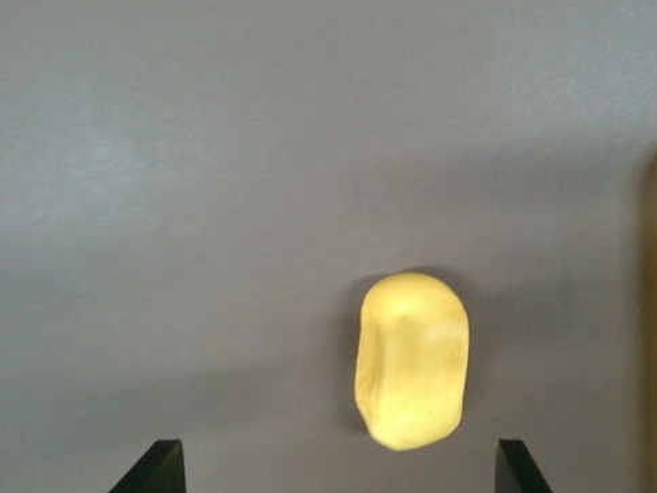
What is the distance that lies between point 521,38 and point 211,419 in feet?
0.894

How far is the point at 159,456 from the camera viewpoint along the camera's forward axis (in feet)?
0.453

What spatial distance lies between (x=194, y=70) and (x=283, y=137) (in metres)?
0.056

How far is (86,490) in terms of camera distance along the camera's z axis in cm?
32.1

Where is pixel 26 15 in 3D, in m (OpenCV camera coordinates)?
(-0.150, -0.115, 0.283)

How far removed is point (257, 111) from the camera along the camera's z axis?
285mm

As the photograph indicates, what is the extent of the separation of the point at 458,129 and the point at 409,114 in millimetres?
28

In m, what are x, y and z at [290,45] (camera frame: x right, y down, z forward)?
(-0.019, -0.103, 0.279)

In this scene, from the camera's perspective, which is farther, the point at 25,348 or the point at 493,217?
the point at 25,348

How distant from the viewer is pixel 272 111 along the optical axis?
285 millimetres

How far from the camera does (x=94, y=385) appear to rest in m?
0.312

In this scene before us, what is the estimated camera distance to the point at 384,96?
0.281 m

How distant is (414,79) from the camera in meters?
0.279

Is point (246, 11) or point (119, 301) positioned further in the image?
point (119, 301)

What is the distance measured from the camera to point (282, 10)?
27.7 centimetres

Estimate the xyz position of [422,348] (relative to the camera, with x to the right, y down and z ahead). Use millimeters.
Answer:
(48, 52, 264)

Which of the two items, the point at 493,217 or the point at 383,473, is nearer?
the point at 493,217

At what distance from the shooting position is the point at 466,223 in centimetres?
28.9

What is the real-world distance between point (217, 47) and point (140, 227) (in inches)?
4.07

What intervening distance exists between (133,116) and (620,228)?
0.889 ft

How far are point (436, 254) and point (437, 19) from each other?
12.3 centimetres
